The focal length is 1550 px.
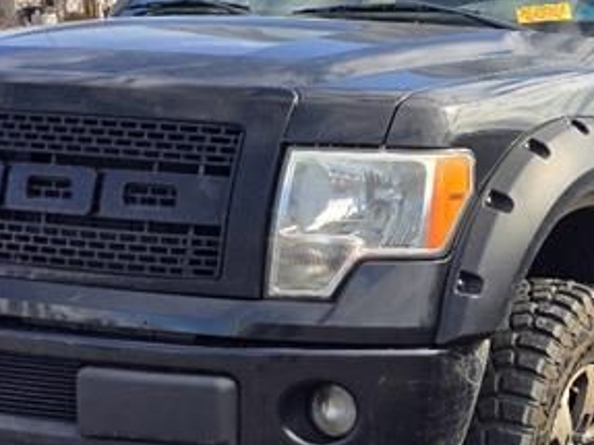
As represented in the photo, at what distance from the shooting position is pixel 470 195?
3.34 metres

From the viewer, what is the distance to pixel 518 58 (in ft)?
12.7

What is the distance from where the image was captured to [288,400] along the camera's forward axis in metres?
3.27

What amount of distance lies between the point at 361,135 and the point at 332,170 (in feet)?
0.32

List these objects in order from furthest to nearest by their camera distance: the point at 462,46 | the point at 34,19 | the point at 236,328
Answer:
the point at 34,19 > the point at 462,46 > the point at 236,328

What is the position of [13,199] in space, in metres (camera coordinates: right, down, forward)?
(-0.64, -0.05, 3.52)

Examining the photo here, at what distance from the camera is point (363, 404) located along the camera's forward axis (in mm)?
3253

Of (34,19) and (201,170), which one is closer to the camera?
(201,170)

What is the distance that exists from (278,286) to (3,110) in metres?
0.81

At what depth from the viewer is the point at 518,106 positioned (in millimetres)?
3552

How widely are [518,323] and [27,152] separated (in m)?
1.19

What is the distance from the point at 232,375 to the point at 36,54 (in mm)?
1036

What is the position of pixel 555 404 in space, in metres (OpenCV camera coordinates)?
(0.60, 0.42, 3.56)

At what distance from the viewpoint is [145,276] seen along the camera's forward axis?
132 inches

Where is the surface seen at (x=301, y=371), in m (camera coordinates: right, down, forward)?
(0.01, 0.31, 3.24)

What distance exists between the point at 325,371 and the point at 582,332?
729 mm

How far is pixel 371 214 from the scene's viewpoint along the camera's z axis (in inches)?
129

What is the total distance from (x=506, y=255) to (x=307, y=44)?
0.79 meters

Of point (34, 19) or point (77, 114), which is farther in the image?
point (34, 19)

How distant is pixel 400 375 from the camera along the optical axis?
10.6 feet

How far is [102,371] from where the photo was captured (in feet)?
10.9

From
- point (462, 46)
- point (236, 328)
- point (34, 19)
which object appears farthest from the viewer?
point (34, 19)
